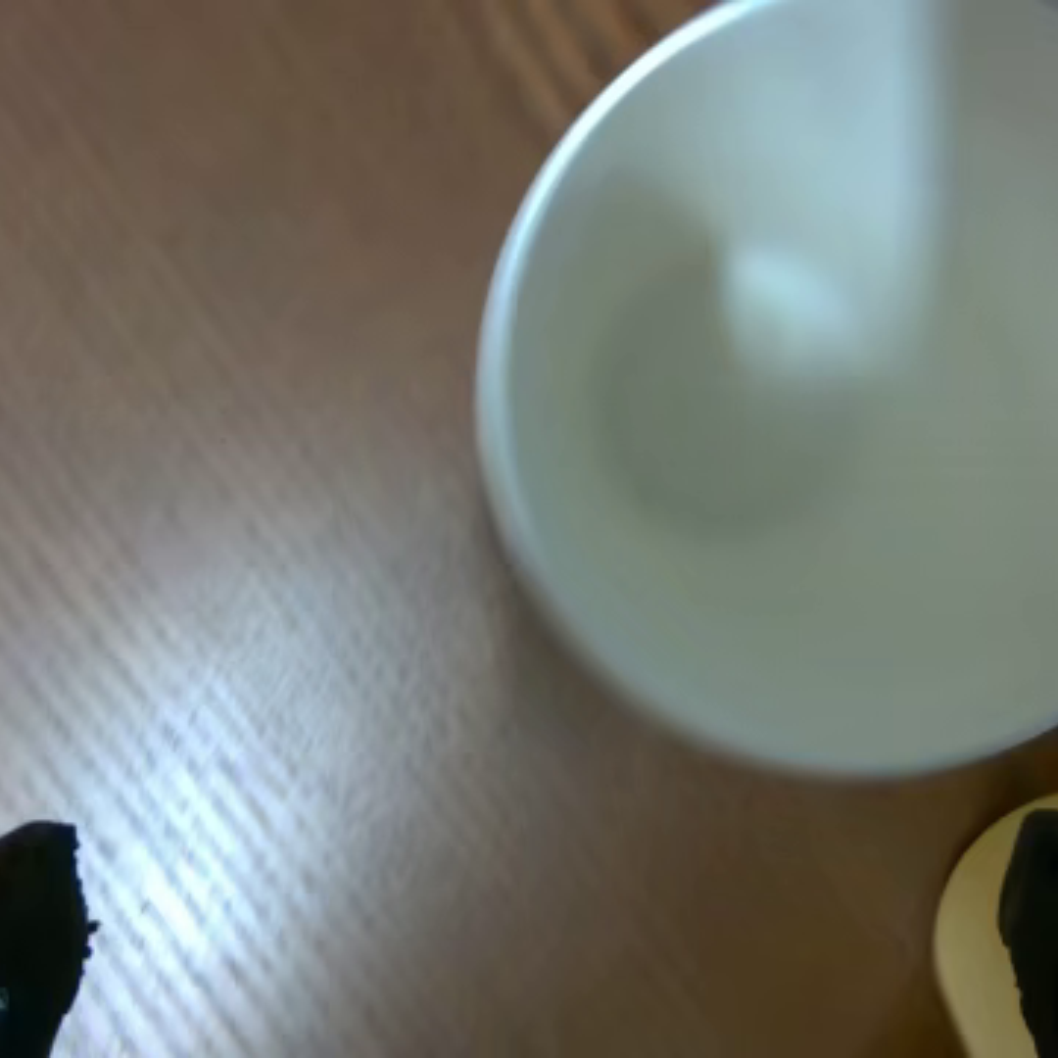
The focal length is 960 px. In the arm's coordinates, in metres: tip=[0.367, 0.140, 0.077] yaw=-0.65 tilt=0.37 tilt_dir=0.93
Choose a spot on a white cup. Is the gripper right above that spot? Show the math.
White cup: pixel (889, 383)
Going straight down, the gripper lands at: (522, 665)
Offset right in the picture ~ 0.061 m
Offset up in the picture ~ 0.053 m
Picture right, in the arm's axes = (cos(yaw), sin(yaw)) = (cos(-0.65), sin(-0.65)) = (0.796, -0.605)
Picture up, in the arm's axes = (-sin(yaw), cos(yaw)) = (0.605, 0.796)
Move = offset right * picture right + offset up * picture up = 0.061 * (0.796, -0.605) + 0.053 * (0.605, 0.796) = (0.081, 0.005) m
New position = tip + move = (0.367, 0.140) + (0.081, 0.005) = (0.448, 0.145) m
Length of the move = sqrt(0.081**2 + 0.005**2) = 0.081 m
Lined up (within 0.02 m)? 0.081 >= 0.02, so no
